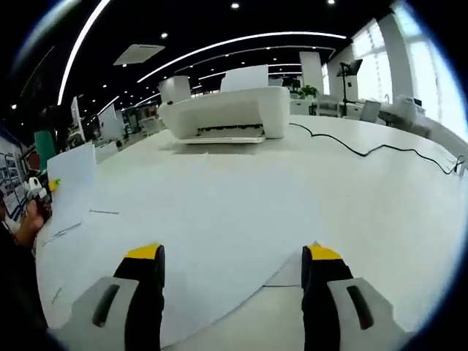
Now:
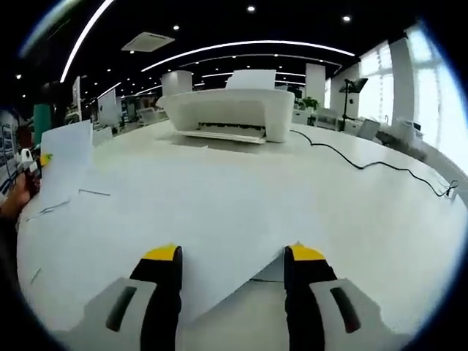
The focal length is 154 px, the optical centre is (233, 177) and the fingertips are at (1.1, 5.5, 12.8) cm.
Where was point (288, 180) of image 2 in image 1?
[288, 178]
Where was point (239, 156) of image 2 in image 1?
[239, 158]
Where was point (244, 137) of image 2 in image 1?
[242, 138]
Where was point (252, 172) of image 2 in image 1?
[252, 174]
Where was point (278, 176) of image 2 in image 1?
[278, 176]
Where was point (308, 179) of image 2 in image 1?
[309, 175]
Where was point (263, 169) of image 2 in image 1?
[263, 170]
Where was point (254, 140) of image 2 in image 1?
[253, 140]
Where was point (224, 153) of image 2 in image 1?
[224, 157]
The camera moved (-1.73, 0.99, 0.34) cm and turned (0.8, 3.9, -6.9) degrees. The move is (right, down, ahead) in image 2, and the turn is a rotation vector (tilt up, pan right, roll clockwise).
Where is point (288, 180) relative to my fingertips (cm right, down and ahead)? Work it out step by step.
Match in image 1: (288, 178)
Lens distortion: small
Corrected for the turn = (288, 178) rotated by (-0.8, -3.9, 6.9) degrees = (276, 186)
Shift in x = 276 - 288 = -12 px
Pixels from centre = 276 - 233 = 43 px
Depth = (focal length · move right - pixels from centre · move ahead) / shift = (154 · (-1.73) - 43 · 0.34) / (-12) = (-266.42 - 14.62) / (-12) = -281.04 / (-12) = 23.4 cm
Right of the camera ≈ 8.7 cm
Down from the camera ≈ 0.4 cm
From the fingertips = (right, down, depth) - fingertips = (8.7, 0.4, 23.4) - (1.1, 5.5, 12.8) = (7.6, -5.1, 10.6) cm
Would the fingertips close on that exact spot? no
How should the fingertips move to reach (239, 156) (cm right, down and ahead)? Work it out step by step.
Match in image 1: (239, 158)
Lens distortion: small
Corrected for the turn = (239, 158) rotated by (-0.8, -3.9, 6.9) degrees = (231, 160)
Shift in x = 231 - 239 = -8 px, too small to triangulate
Depth ≈ 32.0 cm
Right of the camera = (x - centre x) · depth / focal length = (239 - 233) · 32.0 / 154 = 1.2 cm
Down from the camera = (y - centre y) · depth / focal length = (156 - 177) · 32.0 / 154 = -4.4 cm
From the fingertips = (right, down, depth) - fingertips = (1.2, -4.4, 32.0) - (1.1, 5.5, 12.8) = (0.1, -9.9, 19.2) cm
Would the fingertips close on that exact spot? no
